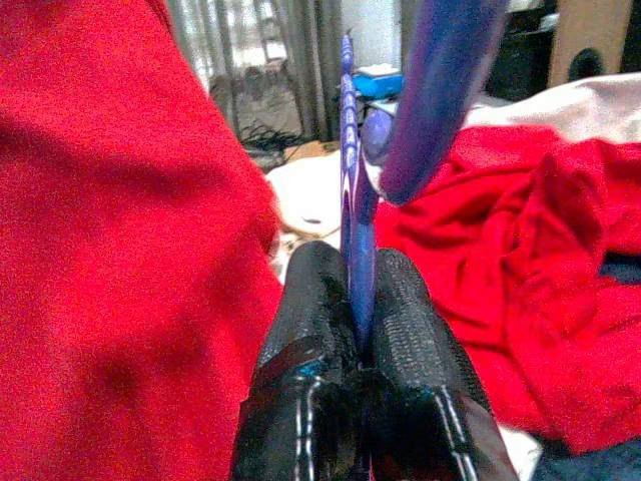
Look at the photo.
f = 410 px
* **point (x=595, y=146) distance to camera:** 0.212 m
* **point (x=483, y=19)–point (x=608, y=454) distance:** 0.187 m
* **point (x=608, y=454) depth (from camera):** 0.157 m
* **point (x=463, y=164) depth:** 0.325 m
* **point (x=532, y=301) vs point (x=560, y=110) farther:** point (x=560, y=110)
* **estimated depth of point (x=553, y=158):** 0.217 m
